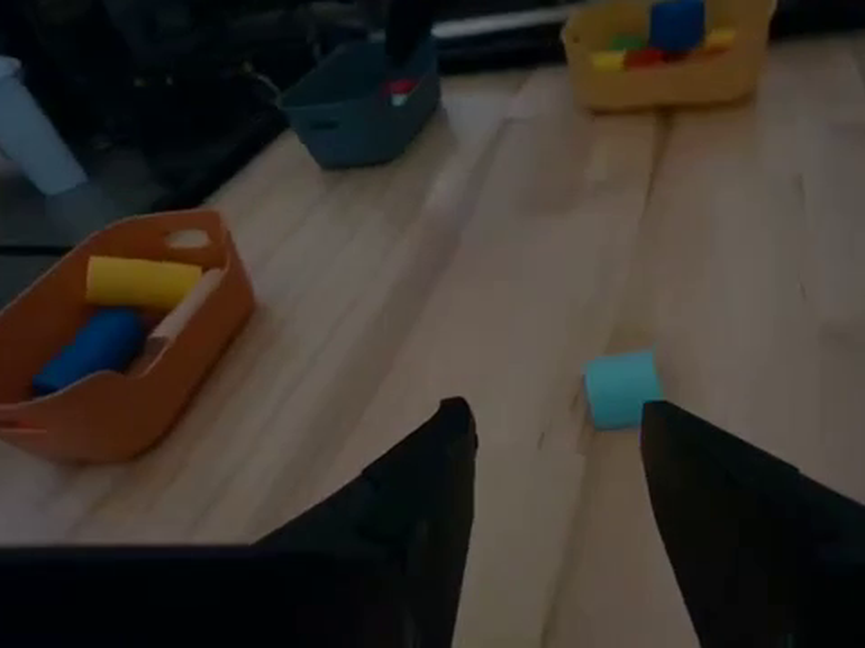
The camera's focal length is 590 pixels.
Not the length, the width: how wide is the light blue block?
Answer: 3.0 cm
